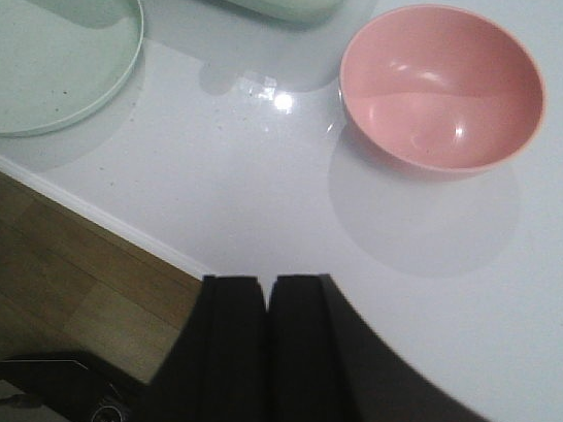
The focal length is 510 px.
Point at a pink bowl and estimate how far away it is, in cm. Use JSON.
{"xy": [442, 88], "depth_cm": 38.5}
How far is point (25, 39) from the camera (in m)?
0.422
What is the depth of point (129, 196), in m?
0.367
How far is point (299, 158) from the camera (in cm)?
38.2
